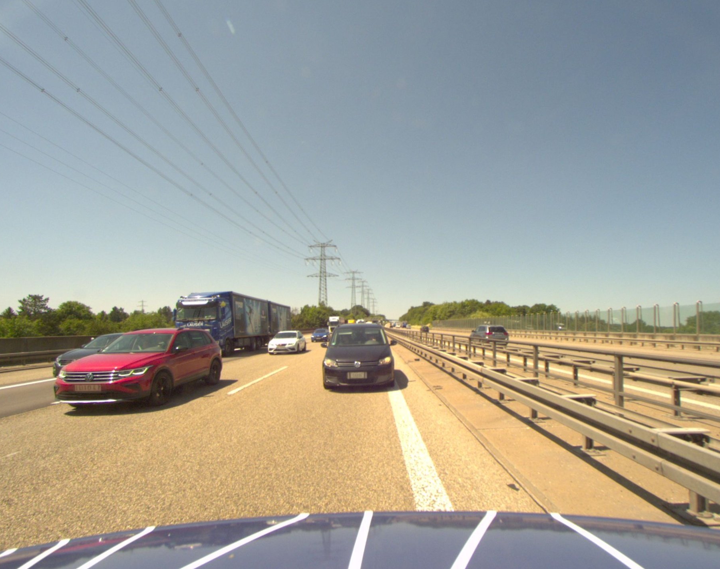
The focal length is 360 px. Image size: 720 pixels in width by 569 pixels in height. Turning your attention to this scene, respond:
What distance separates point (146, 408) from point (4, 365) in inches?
611

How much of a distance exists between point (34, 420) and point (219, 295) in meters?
14.8

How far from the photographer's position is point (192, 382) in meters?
8.82

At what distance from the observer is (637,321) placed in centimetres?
3205

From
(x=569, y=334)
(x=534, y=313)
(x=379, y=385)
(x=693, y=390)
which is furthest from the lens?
(x=534, y=313)

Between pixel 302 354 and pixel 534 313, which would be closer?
pixel 302 354

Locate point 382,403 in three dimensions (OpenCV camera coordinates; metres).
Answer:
(0.46, 2.54, 7.50)

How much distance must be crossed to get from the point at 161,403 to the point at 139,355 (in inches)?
87.9

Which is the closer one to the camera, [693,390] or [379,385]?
[693,390]

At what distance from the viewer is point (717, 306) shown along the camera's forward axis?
80.9 feet

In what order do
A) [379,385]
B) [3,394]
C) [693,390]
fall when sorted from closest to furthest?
[693,390] → [379,385] → [3,394]

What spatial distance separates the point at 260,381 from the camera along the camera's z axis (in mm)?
11241

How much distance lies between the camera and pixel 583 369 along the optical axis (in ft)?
24.6

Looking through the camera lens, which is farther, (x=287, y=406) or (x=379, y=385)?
(x=379, y=385)

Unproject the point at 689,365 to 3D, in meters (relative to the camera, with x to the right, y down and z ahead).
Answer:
(14.52, 3.56, 15.39)

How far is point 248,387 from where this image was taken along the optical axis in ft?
33.5

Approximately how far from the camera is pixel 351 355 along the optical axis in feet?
28.1

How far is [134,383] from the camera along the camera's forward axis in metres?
6.87

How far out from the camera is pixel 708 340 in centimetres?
2474

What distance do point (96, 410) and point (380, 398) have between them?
598 cm

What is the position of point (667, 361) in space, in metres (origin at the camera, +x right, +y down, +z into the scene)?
(14.96, 3.73, 17.01)

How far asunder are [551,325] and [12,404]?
51.6 meters

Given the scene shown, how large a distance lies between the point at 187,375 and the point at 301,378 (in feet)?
13.1
